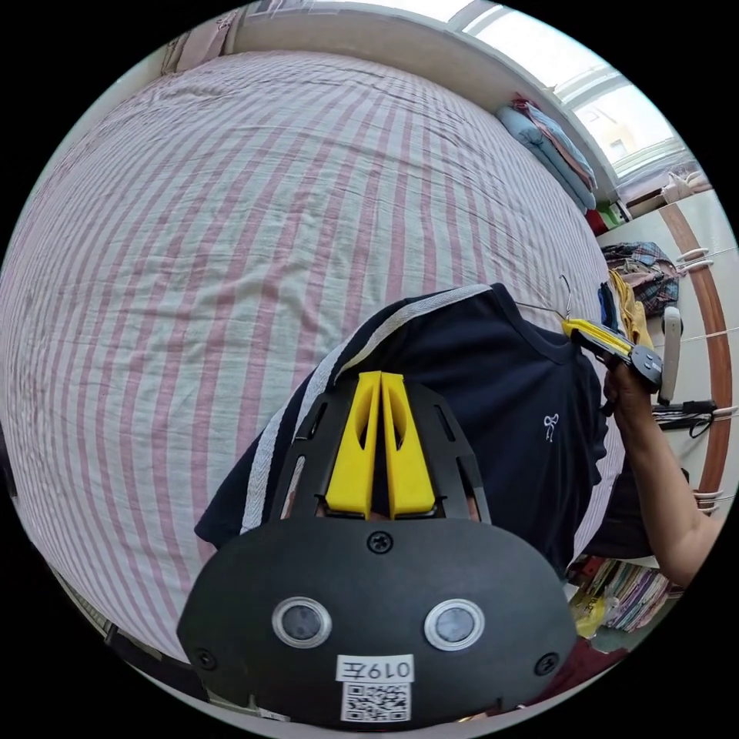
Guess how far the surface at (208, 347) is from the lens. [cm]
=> Estimated at 12.1 cm.
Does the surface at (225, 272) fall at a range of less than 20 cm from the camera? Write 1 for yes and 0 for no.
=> 1
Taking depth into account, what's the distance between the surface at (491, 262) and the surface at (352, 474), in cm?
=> 26.0 cm or so.
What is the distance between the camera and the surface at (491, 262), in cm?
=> Somewhere near 21.0 cm.
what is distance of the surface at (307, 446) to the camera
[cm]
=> Maybe 7.9 cm.
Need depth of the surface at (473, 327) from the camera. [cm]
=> Roughly 18.3 cm.
